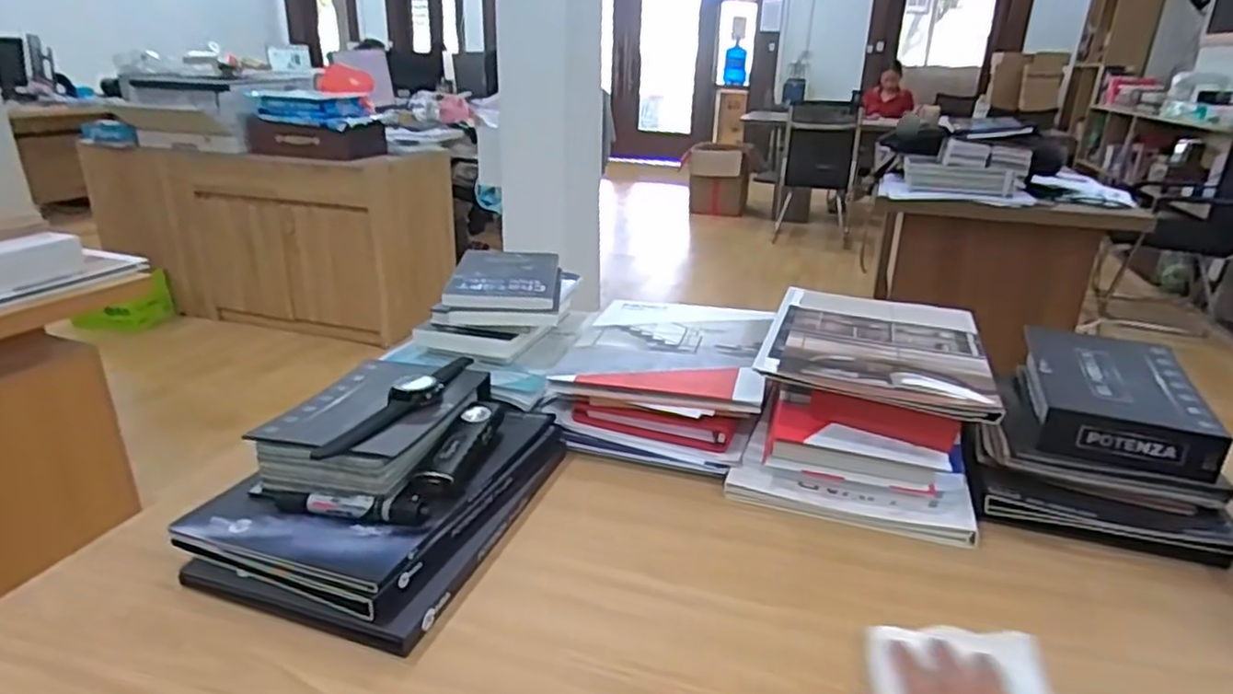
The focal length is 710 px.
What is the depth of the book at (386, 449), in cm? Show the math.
Edge pixels: (266, 492), (474, 369)
True span ≈ 23.4 cm
Span in the image = sqrt((474 - 266)^2 + (492 - 369)^2) = 242 px
Distance = focal length * true span / span in the image = 710 * 23.4 / 242 = 68.7 cm
